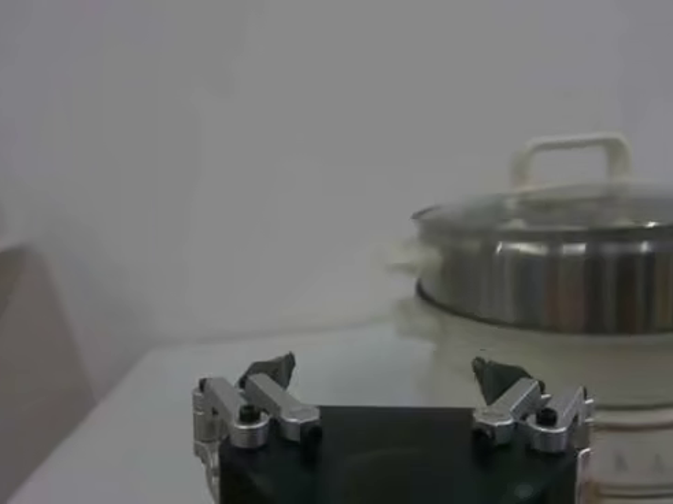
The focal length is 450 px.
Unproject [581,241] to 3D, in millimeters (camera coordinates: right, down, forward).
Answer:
(164, -7, 291)

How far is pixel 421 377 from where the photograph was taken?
0.575 m

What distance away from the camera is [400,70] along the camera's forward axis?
2.269 ft

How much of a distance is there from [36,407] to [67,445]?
34.9cm

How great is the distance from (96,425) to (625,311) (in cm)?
56.9

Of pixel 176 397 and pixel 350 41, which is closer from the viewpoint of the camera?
pixel 176 397

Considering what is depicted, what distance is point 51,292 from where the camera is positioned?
0.759m

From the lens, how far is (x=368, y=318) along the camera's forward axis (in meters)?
0.774

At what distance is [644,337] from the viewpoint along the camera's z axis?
28.6 centimetres

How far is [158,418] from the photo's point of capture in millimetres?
548

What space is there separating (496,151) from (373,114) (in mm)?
211

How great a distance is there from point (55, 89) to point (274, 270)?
41.7cm

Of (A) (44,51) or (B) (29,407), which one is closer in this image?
(A) (44,51)

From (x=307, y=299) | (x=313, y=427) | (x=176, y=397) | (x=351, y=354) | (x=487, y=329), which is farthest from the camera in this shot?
(x=307, y=299)

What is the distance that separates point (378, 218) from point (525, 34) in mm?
364

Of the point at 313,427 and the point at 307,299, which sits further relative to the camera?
the point at 307,299

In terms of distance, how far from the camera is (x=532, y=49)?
27.24 inches

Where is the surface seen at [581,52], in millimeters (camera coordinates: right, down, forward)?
(392, -318, 698)

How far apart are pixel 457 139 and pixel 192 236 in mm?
452

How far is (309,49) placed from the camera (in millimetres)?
682

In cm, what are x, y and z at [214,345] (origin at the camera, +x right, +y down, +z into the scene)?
(-19.9, 15.4, 75.5)

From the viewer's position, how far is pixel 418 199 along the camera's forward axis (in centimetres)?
73.7

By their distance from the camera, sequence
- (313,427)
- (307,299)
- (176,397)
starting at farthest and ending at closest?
(307,299), (176,397), (313,427)
